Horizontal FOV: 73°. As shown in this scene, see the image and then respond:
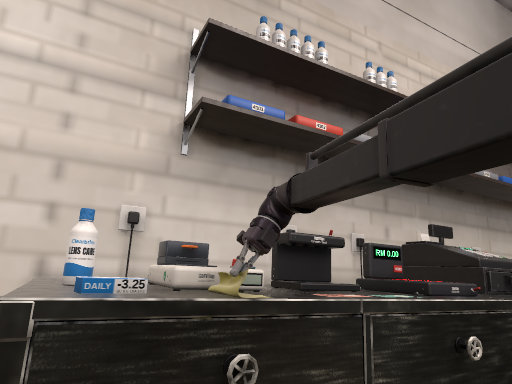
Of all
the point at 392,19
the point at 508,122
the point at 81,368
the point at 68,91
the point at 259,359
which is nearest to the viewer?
the point at 508,122

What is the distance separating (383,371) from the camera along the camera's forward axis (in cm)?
74.3

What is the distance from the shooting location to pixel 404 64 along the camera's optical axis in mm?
2062

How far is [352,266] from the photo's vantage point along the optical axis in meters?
1.599

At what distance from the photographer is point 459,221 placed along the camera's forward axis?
2049 mm

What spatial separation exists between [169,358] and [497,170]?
8.421ft

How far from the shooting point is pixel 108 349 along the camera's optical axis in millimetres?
506

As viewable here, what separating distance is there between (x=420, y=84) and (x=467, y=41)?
2.476ft

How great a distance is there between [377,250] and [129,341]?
99.3 cm

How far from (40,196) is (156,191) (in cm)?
35.0

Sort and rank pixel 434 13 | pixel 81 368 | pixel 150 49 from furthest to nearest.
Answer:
pixel 434 13 → pixel 150 49 → pixel 81 368

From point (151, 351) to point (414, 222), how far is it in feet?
5.468

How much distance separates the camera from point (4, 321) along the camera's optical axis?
0.449 metres

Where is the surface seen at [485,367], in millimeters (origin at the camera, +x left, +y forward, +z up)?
(-601, 908, -459)

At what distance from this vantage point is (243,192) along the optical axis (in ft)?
4.580

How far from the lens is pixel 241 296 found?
658mm

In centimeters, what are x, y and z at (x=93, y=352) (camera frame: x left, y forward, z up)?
(23.3, 49.7, -23.0)

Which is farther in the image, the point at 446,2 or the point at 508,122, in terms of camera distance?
the point at 446,2

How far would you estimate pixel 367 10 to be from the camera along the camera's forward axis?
1.988 meters

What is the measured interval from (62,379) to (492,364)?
3.351 ft

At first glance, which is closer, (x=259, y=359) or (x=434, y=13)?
(x=259, y=359)

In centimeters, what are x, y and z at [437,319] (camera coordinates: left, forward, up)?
(-44.6, 85.2, -31.3)

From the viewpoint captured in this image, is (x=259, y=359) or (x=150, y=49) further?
(x=150, y=49)
